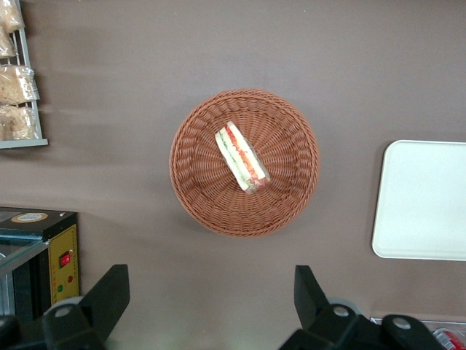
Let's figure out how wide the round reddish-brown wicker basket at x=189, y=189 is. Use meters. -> 0.29 meters
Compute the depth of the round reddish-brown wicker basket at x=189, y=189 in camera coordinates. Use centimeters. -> Depth: 59 centimeters.
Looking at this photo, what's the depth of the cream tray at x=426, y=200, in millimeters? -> It's about 619 millimeters away.
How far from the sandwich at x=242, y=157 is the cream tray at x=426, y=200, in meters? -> roughly 0.43 meters
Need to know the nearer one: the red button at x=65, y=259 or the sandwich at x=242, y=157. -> The sandwich is closer.
